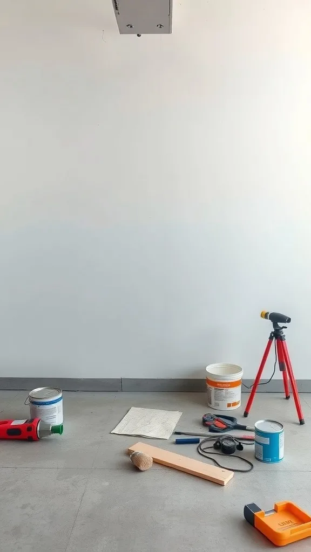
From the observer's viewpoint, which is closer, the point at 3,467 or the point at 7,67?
the point at 3,467

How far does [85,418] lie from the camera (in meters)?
2.74

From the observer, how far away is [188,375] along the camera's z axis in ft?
10.6

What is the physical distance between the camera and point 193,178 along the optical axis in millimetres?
3113

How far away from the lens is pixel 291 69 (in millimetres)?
3012

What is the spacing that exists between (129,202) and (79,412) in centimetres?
149

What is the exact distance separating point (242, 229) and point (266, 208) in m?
0.23

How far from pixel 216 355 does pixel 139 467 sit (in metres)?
1.29

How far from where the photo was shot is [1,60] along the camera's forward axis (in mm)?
3100

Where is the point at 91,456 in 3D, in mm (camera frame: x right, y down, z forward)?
(-330, 935, 2240)

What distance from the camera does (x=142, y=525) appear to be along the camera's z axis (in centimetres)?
171

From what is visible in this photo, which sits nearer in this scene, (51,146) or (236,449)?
(236,449)

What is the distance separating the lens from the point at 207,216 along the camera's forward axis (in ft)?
10.3

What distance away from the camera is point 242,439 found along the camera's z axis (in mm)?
2383

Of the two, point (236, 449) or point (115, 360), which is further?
point (115, 360)

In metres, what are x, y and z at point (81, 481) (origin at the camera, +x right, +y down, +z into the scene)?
(-0.34, 0.96, 2.01)

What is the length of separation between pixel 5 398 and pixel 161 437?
130 centimetres

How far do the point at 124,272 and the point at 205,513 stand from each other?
1788 mm

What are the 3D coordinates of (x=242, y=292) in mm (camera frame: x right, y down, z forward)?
(636, 124, 3168)

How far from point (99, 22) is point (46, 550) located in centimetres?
313

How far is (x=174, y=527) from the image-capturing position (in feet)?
5.56
